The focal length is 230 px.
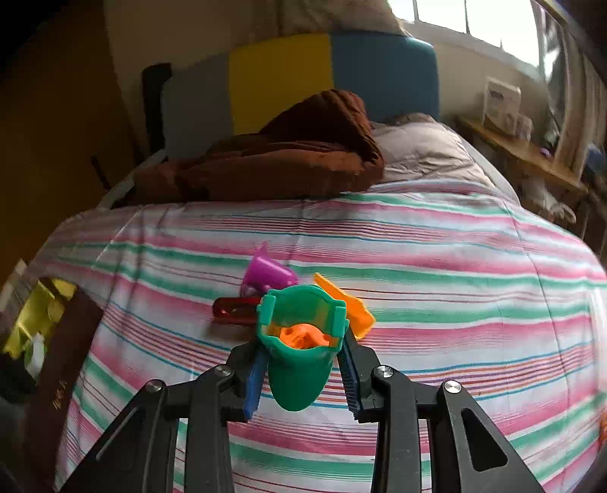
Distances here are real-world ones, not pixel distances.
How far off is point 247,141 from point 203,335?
0.433 metres

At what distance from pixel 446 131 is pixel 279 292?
0.617 m

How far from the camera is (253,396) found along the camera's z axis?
74 mm

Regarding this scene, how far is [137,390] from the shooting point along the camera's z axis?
0.156m

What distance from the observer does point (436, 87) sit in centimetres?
51.9

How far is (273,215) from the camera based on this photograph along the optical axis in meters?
0.305

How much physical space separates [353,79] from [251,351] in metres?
0.819

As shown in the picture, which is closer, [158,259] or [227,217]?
[158,259]

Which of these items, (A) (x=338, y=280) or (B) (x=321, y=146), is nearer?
(A) (x=338, y=280)

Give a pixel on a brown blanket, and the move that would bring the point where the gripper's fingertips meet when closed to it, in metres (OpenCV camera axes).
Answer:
(273,159), offset (-0.040, -0.180, 0.165)

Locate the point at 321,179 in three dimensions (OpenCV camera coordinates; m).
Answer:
(0.024, -0.108, 0.282)

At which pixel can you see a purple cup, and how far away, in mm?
[268,273], 201 mm

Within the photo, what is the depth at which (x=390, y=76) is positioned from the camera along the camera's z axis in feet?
1.754

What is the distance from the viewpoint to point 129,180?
0.672m

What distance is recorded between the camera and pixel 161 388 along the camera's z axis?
0.209 feet

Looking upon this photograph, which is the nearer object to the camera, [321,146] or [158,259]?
[158,259]

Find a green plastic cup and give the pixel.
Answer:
[302, 349]

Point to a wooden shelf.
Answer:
(524, 152)

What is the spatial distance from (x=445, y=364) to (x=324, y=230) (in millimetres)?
197

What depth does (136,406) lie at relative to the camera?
0.052m

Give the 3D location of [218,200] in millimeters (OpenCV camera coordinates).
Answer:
(-136, -104, 351)
